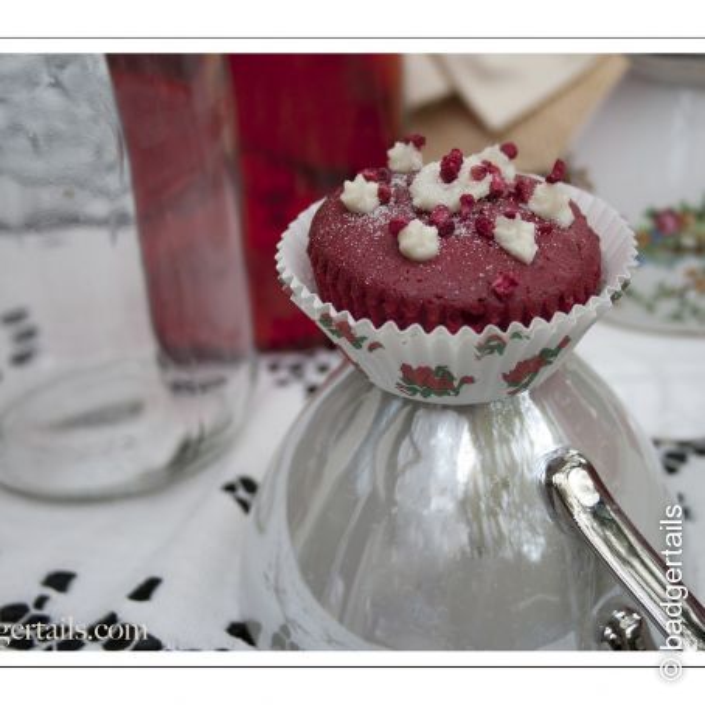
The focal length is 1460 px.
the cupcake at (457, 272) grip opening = 3 inches.
